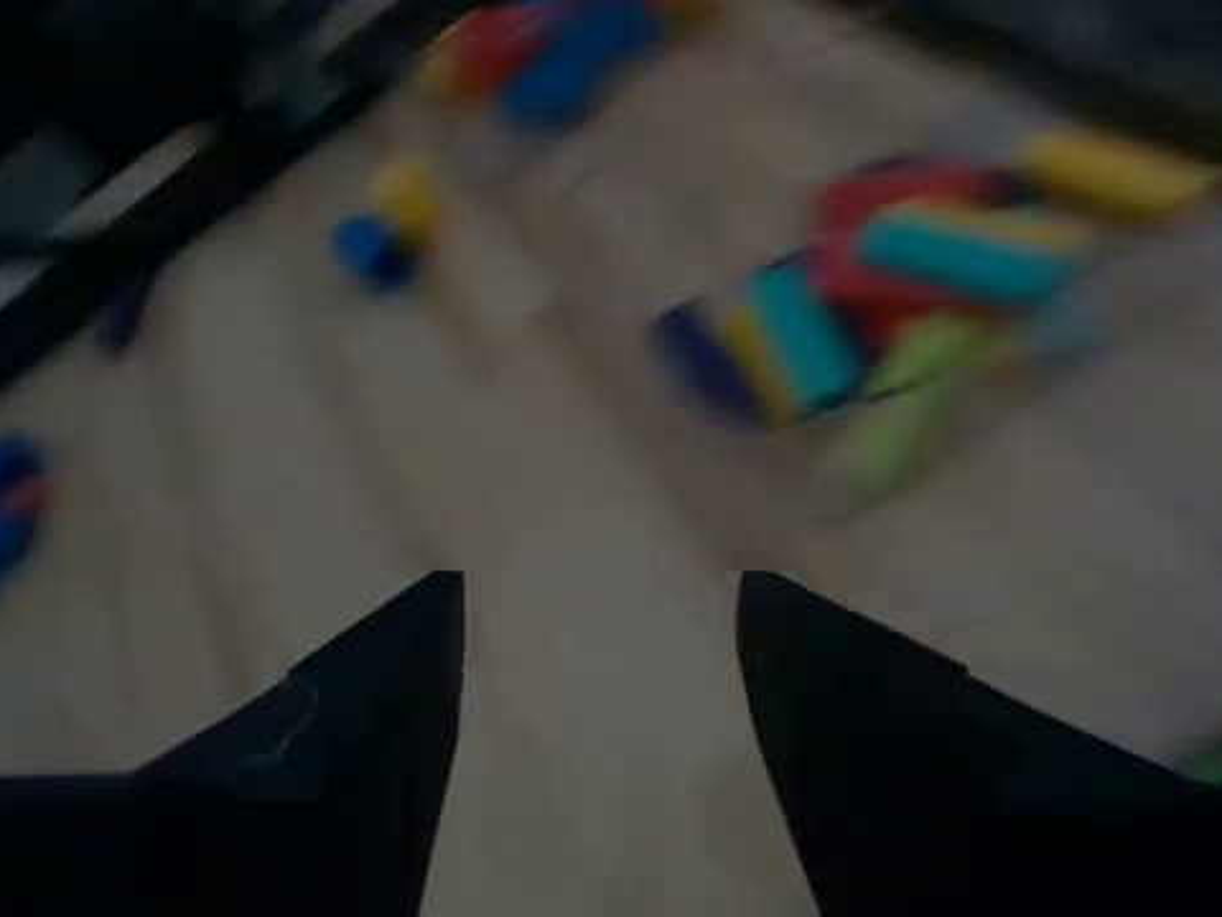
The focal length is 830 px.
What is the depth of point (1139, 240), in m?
0.356
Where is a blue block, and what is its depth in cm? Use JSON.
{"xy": [813, 347], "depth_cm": 35.9}
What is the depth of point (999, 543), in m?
0.322
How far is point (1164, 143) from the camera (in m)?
0.364
